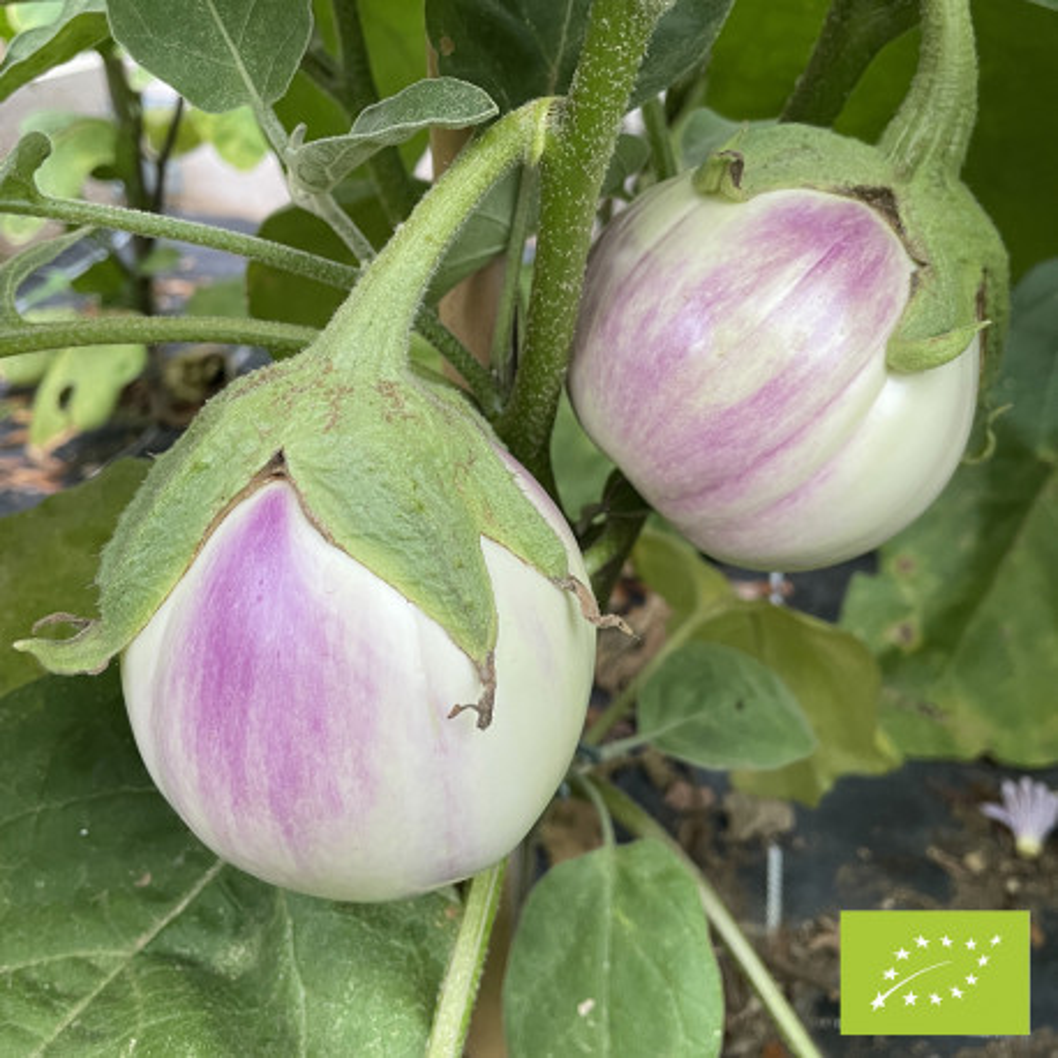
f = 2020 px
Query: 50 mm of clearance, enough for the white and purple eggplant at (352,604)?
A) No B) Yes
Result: A)
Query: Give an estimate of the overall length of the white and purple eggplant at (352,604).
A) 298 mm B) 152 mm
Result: B)
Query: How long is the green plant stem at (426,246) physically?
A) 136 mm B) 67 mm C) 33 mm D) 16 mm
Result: B)
